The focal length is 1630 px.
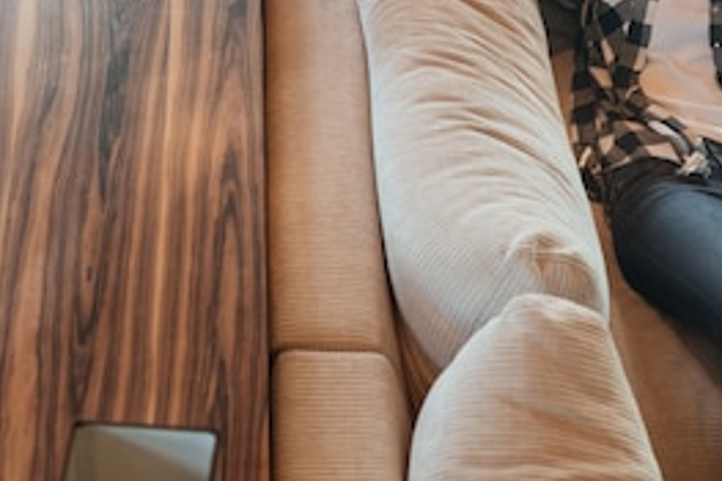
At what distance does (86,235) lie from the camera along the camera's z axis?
1.83m

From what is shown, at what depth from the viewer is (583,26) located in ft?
8.11

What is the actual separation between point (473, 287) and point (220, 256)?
0.93ft

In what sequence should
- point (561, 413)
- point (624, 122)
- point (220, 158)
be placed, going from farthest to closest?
point (624, 122)
point (220, 158)
point (561, 413)

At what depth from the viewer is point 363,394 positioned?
69.3 inches

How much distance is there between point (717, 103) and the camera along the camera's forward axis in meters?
2.37

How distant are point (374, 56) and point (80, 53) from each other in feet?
1.27

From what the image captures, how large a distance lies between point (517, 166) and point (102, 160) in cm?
50

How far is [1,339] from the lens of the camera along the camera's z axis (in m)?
1.70

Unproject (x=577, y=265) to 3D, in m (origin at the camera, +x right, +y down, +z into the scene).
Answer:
(0.24, 0.03, 1.80)

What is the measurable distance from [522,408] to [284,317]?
32cm

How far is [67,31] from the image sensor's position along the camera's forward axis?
6.95 ft

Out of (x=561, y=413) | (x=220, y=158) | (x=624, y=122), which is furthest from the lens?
(x=624, y=122)

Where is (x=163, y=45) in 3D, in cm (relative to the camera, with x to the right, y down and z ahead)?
(-26, -25, 211)

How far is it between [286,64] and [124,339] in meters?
0.60

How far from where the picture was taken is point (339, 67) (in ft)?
7.19

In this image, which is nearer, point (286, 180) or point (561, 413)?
point (561, 413)

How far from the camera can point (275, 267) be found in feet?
6.22

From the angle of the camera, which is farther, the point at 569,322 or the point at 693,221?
the point at 693,221

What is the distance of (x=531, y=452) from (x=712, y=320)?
20.3 inches

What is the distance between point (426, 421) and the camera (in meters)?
1.73

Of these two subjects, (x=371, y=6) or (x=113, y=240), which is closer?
(x=113, y=240)

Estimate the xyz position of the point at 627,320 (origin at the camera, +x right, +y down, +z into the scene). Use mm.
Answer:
(354, 106, 2164)
